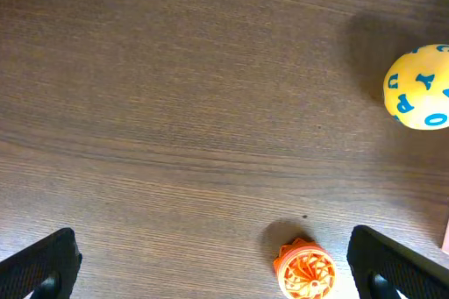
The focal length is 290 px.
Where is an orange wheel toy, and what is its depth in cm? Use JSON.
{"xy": [305, 270], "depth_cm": 24.4}
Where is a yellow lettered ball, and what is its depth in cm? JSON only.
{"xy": [435, 87], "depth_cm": 20.0}
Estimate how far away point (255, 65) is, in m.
0.26
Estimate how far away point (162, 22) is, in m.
0.25
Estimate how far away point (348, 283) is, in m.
0.27
